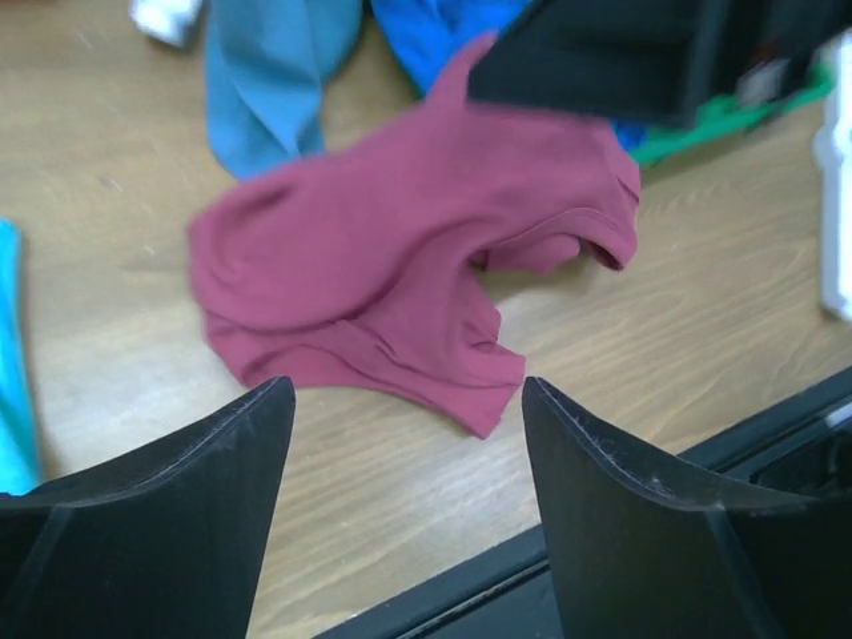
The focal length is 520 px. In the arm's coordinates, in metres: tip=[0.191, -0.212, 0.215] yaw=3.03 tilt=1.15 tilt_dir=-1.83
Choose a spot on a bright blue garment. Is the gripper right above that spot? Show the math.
Bright blue garment: pixel (19, 442)
Spot straight below the gripper: (324, 430)
Error right in the image ≈ -0.161 m
Error up in the image ≈ -0.010 m
Image right, in the arm's axes = (cos(yaw), sin(yaw)) = (cos(3.03), sin(3.03)) = (-0.994, 0.111)
Image up, in the arm's axes = (-sin(yaw), cos(yaw)) = (-0.111, -0.994)
Move = error right · image right + error up · image up = -0.161 · (-0.994, 0.111) + (-0.010) · (-0.111, -0.994) = (0.161, -0.008) m
New position = tip + move = (0.191, -0.212) + (0.161, -0.008) = (0.352, -0.220) m
Length of the move = √(0.161² + (-0.008)²) = 0.161 m
Lined up (within 0.02 m)? 0.161 ≥ 0.02, so no
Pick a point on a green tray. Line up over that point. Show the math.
Green tray: pixel (720, 119)
Spot straight below the gripper: (324, 430)
Error right in the image ≈ 0.284 m
Error up in the image ≈ 0.235 m
Image right, in the arm's axes = (cos(yaw), sin(yaw)) = (cos(3.03), sin(3.03)) = (-0.994, 0.111)
Image up, in the arm's axes = (-sin(yaw), cos(yaw)) = (-0.111, -0.994)
Move = error right · image right + error up · image up = 0.284 · (-0.994, 0.111) + 0.235 · (-0.111, -0.994) = (-0.308, -0.202) m
New position = tip + move = (0.191, -0.212) + (-0.308, -0.202) = (-0.117, -0.414) m
Length of the move = √((-0.308)² + (-0.202)²) = 0.368 m
Lined up already (within 0.02 m)? 0.368 ≥ 0.02, so no
